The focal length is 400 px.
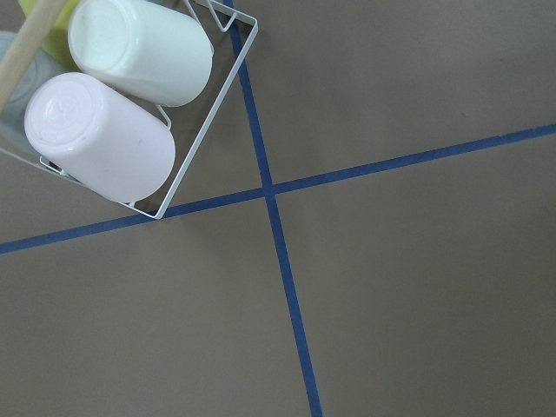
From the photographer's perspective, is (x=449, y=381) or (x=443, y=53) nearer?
(x=449, y=381)

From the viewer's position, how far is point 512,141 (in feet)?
1.30

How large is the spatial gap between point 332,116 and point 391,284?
0.17 m

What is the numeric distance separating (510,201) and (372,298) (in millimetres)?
163

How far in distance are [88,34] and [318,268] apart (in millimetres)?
266

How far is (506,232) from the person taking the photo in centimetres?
38.4

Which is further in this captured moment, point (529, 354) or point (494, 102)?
point (494, 102)

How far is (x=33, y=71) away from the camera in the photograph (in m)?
0.26

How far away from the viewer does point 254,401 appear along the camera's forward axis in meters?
0.37

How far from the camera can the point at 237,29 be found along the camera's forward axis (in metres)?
0.43

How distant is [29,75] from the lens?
0.845 feet

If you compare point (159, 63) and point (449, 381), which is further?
point (449, 381)

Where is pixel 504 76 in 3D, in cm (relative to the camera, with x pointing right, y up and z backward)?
(22.7, 13.5, -40.6)

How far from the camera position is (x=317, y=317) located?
38.1 cm

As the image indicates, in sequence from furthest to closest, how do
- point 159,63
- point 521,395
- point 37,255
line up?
point 37,255 → point 521,395 → point 159,63

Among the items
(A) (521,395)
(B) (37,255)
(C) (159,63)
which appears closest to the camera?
(C) (159,63)

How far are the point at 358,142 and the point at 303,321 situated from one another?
18.3 cm

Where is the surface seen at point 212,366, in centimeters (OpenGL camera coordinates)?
(-6.2, -14.5, -37.8)

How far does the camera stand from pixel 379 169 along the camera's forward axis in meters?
0.40

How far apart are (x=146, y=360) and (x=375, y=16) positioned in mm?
414

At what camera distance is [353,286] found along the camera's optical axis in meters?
0.38

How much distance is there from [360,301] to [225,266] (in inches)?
5.21

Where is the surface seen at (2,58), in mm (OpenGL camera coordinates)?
(-167, 92, -243)
